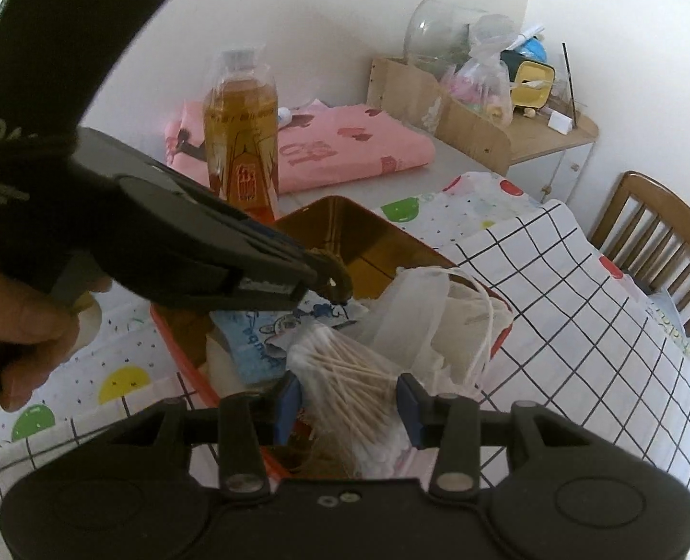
Seen from the camera, the scrunchie at x=335, y=270 lies at a depth of 20.3 centimetres.
Relative to the camera, the tin at x=354, y=244 sits at a depth of 31.4 centimetres.
In the comparison between the surface at x=357, y=91 and the blue-printed packet at x=263, y=339, the closer to the camera is the blue-printed packet at x=263, y=339.
Of the surface at x=320, y=190 and the surface at x=426, y=427, the camera is farther from the surface at x=320, y=190.
Weighing the surface at x=349, y=29 against the surface at x=573, y=233 for camera distance, the nearer is the surface at x=573, y=233.
